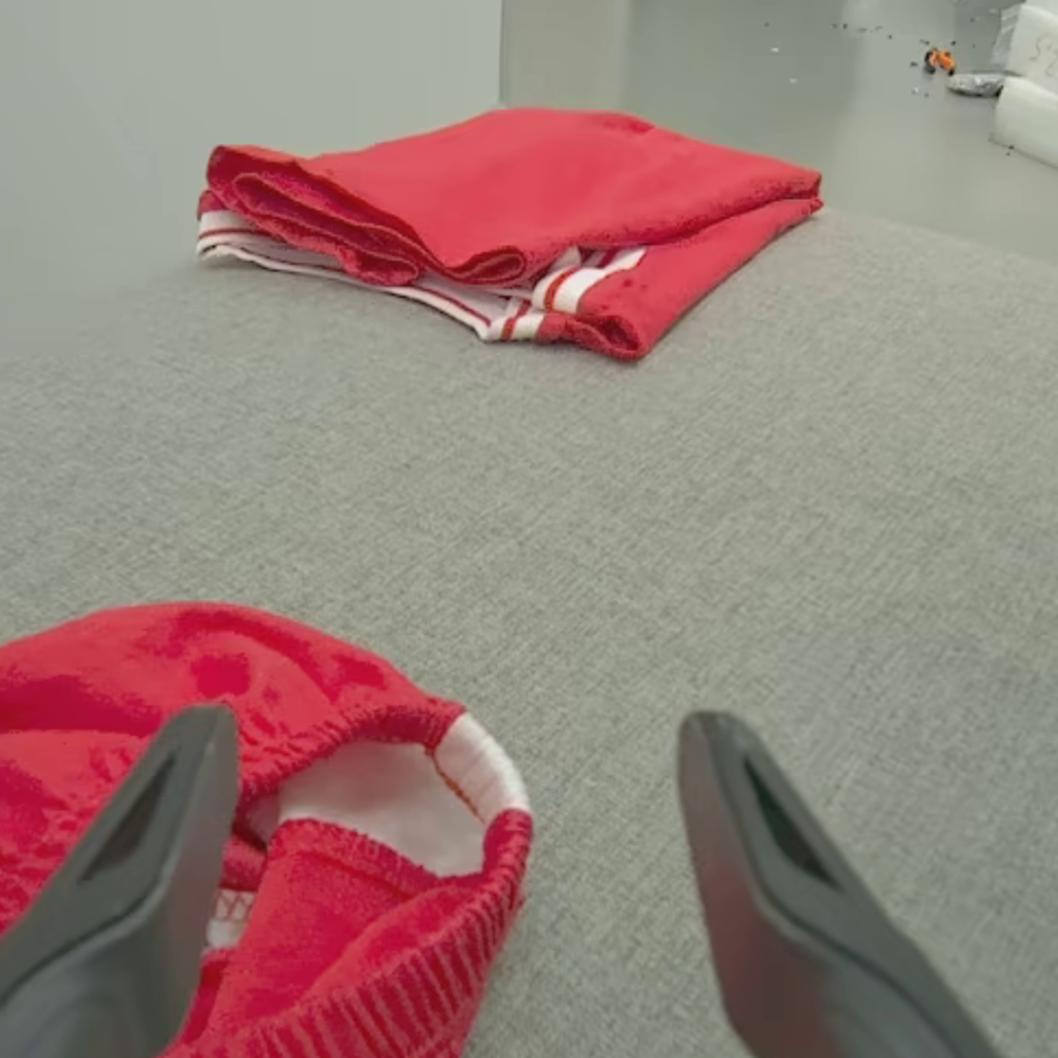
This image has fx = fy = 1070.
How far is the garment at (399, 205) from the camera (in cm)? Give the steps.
Real size ≈ 21.8 cm
Opposite edges: (206, 179), (755, 255)
Apparent size = sqrt((755 - 206)^2 + (255 - 179)^2) = 554 px
Distance = focal length * real size / apparent size = 1070 * 21.8 / 554 = 42.1 cm
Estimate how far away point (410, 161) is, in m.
0.428
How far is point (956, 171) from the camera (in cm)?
177.2
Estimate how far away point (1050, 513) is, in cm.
29.8
